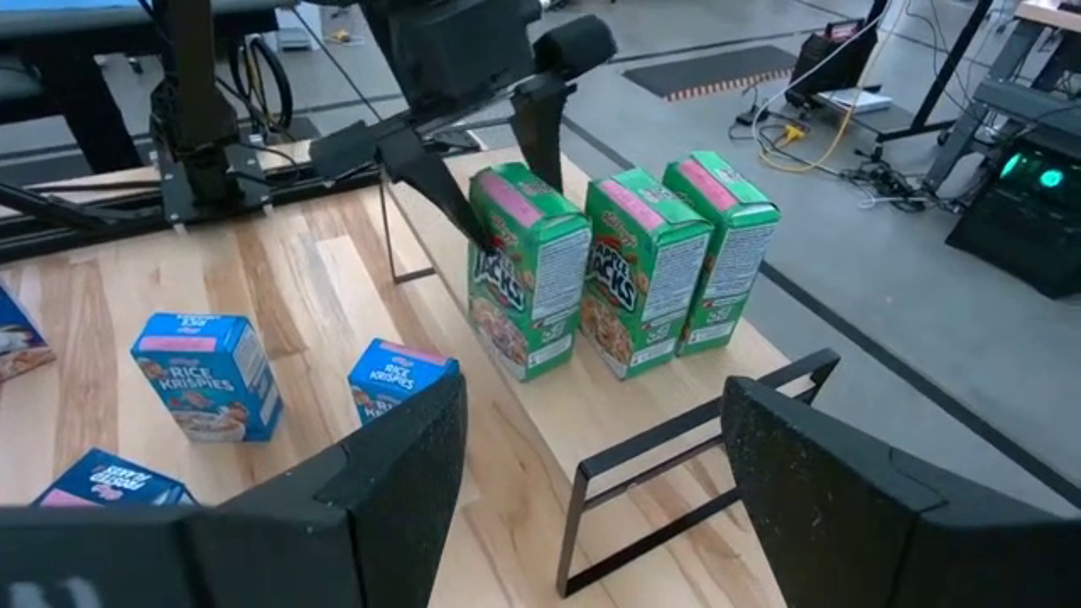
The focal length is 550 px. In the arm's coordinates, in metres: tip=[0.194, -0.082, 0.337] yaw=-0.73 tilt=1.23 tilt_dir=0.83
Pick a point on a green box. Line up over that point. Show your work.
Green box: at (703, 178)
Going straight down, the gripper lands: below the image
Error right in the image ≈ 0.090 m
Error up in the image ≈ 0.247 m
Image right, in the arm's axes = (cos(yaw), sin(yaw)) = (cos(-0.73), sin(-0.73)) = (0.745, -0.667)
Image up, in the arm's axes = (-sin(yaw), cos(yaw)) = (0.667, 0.745)
Move = error right × image right + error up × image up = 0.090 × (0.745, -0.667) + 0.247 × (0.667, 0.745) = (0.232, 0.124) m
New position = tip + move = (0.194, -0.082) + (0.232, 0.124) = (0.426, 0.042) m
Length of the move = √(0.232² + 0.124²) = 0.263 m
Lined up before the move (within 0.02 m)? 0.263 ≥ 0.02, so no
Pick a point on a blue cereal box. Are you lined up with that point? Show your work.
Blue cereal box: at (196, 352)
Going straight down, the gripper lands: below the image
Error right in the image ≈ -0.266 m
Error up in the image ≈ 0.216 m
Image right, in the arm's axes = (cos(yaw), sin(yaw)) = (cos(-0.73), sin(-0.73)) = (0.745, -0.667)
Image up, in the arm's axes = (-sin(yaw), cos(yaw)) = (0.667, 0.745)
Move = error right × image right + error up × image up = -0.266 × (0.745, -0.667) + 0.216 × (0.667, 0.745) = (-0.054, 0.338) m
New position = tip + move = (0.194, -0.082) + (-0.054, 0.338) = (0.140, 0.256) m
Length of the move = √((-0.054)² + 0.338²) = 0.342 m
Lined up (within 0.02 m)? 0.342 ≥ 0.02, so no
